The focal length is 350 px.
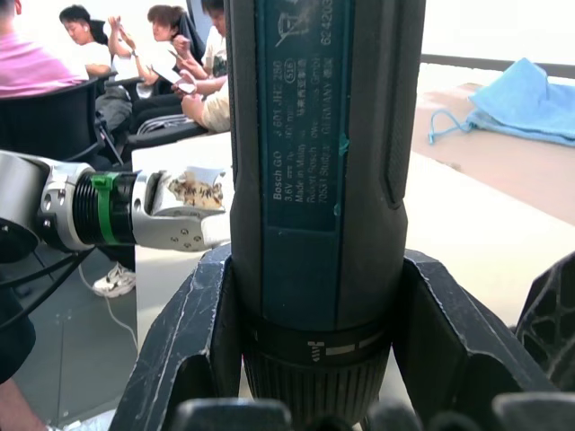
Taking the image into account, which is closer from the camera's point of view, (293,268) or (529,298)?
(293,268)

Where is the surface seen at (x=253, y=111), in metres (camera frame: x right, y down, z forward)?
(-0.006, -0.017, 0.061)

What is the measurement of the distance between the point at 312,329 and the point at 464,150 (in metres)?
0.483

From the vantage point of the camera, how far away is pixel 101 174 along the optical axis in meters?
0.270

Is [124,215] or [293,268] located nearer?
[293,268]

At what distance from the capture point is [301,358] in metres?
0.072

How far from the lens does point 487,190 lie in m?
0.376

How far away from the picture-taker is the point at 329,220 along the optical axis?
61 mm

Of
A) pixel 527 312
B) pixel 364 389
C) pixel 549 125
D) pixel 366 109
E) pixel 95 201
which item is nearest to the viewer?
pixel 366 109

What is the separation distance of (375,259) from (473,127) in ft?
1.858

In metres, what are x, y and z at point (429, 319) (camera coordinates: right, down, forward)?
(0.026, 0.020, 0.064)

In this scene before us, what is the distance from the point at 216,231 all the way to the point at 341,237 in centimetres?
20.4

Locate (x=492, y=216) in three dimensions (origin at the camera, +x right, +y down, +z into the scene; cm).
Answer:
(19.8, 0.5, 33.4)

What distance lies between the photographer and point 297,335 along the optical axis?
0.070m

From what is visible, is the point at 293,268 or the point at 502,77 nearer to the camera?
the point at 293,268

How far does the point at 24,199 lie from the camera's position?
25.1cm

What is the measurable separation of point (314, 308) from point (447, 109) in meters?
0.664

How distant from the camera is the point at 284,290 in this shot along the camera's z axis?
0.068m

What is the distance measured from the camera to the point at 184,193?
26.2 cm

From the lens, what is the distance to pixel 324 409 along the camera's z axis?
79 millimetres

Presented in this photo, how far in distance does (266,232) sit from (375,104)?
2.9 centimetres

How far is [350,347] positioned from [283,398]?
0.022 m

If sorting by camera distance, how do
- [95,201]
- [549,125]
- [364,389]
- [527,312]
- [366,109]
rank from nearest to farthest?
[366,109]
[364,389]
[527,312]
[95,201]
[549,125]
